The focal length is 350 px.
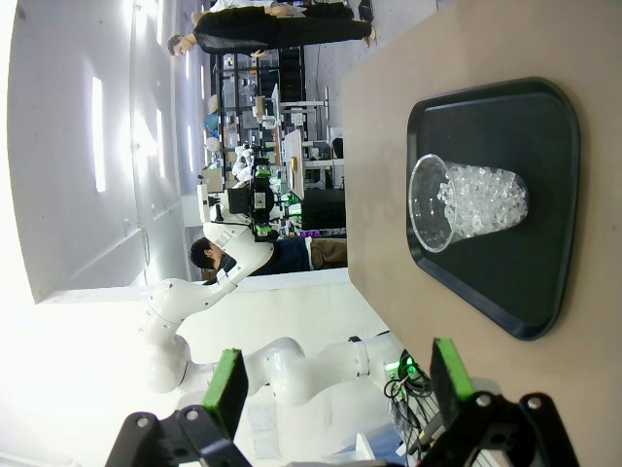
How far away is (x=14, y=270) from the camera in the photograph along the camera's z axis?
1.142 meters

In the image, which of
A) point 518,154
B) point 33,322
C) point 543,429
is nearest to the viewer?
point 543,429

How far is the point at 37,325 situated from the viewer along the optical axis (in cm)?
109.2

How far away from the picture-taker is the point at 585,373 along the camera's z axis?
0.250 meters

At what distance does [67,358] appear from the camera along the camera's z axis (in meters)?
1.116

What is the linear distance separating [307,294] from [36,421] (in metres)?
1.353

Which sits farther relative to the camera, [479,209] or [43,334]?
[43,334]

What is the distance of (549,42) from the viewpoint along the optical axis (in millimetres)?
242

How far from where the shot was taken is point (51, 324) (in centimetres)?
110.2

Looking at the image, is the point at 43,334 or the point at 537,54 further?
the point at 43,334

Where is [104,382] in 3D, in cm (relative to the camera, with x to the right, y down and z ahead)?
(-76.7, 53.2, 114.5)

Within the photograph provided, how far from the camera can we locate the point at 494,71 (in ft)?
1.161

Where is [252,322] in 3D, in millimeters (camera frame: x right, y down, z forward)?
(-187, 283, 1260)

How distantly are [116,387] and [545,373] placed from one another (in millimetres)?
1360

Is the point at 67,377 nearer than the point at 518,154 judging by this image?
No

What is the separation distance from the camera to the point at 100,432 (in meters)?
1.147

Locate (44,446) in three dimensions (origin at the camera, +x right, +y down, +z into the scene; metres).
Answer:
(-1.186, 0.920, 1.105)

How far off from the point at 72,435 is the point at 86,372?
0.357m

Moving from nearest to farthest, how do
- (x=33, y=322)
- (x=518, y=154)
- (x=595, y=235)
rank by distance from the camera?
(x=595, y=235) → (x=518, y=154) → (x=33, y=322)

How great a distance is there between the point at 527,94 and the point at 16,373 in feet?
5.915

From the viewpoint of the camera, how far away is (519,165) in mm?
345

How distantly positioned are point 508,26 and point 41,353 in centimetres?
165.7

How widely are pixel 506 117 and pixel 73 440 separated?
1.763 m
